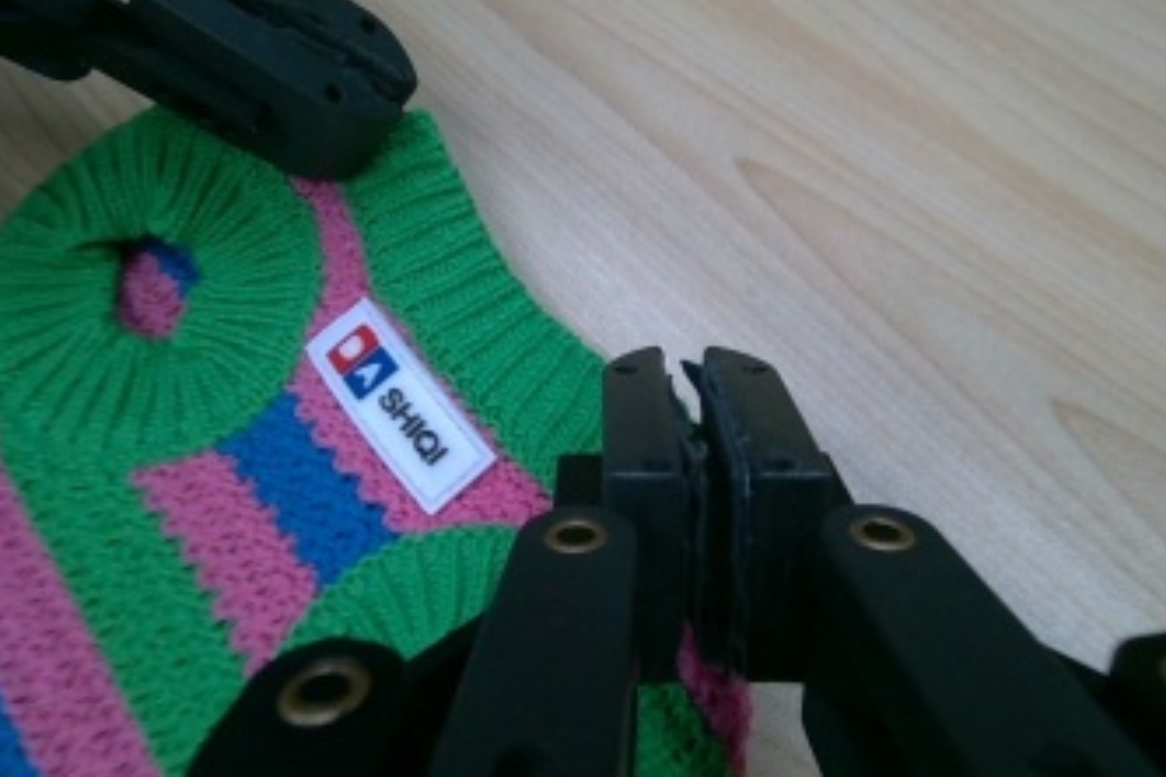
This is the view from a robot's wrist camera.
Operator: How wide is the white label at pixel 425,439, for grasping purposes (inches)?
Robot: approx. 0.5in
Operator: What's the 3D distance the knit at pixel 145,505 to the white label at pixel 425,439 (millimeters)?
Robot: approx. 41mm
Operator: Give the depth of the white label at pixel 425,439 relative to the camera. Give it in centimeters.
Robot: approx. 10.9cm
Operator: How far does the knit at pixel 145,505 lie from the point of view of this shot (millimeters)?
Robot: approx. 107mm
